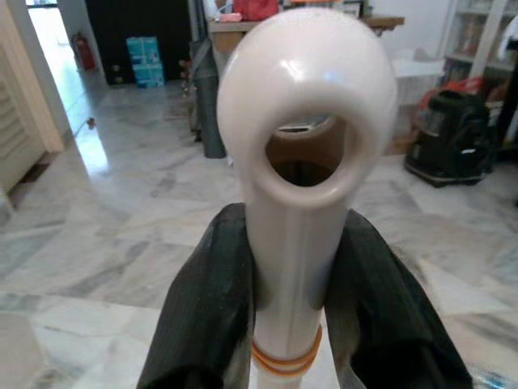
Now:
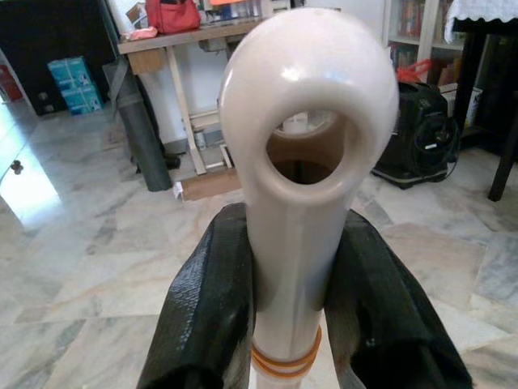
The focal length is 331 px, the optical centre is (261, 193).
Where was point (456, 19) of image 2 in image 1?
[510, 38]
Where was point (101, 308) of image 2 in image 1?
[162, 236]
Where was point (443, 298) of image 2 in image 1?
[457, 274]
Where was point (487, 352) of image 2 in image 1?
[490, 318]
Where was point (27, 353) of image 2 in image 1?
[105, 257]
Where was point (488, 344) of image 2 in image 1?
[491, 313]
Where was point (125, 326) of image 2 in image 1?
[182, 251]
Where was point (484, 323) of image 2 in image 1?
[491, 298]
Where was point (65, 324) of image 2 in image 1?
[133, 242]
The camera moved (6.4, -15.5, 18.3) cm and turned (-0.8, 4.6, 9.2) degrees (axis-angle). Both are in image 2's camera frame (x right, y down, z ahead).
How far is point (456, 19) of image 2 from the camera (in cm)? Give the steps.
In image 1: (510, 38)
Lens distortion: small
With the camera's turn undone = (510, 38) rotated by (0.8, -4.6, -9.2) degrees = (446, 6)
Shift in y = 6 − 19 = -13 px
Pixels from centre = 6 − 193 = -187 px
Depth = (focal length × move down − pixels from centre × move ahead) / shift = (331 × (-15.5) − (-187) × 18.3) / (-13) = (-5130.5 − (-3422.1)) / (-13) = -1708.4 / (-13) = 131.4 cm
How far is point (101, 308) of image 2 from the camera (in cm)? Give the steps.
In image 1: (162, 236)
Lens distortion: small
With the camera's turn undone = (162, 236) rotated by (0.8, -4.6, -9.2) degrees = (141, 250)
Shift in y = 250 − 308 = -58 px
Pixels from centre = 250 − 193 = 57 px
Depth = (focal length × move down − pixels from centre × move ahead) / shift = (331 × (-15.5) − 57 × 18.3) / (-58) = (-5130.5 − 1043.1) / (-58) = -6173.6 / (-58) = 106.4 cm
